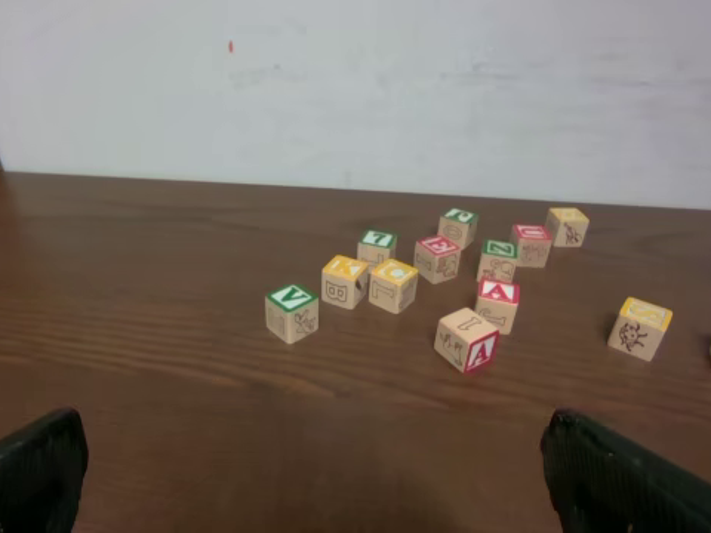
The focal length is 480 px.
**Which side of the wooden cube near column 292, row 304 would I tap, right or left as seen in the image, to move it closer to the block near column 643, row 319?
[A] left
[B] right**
[A] left

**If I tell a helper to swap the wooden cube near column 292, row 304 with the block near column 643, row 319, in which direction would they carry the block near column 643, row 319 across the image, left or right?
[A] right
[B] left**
[B] left

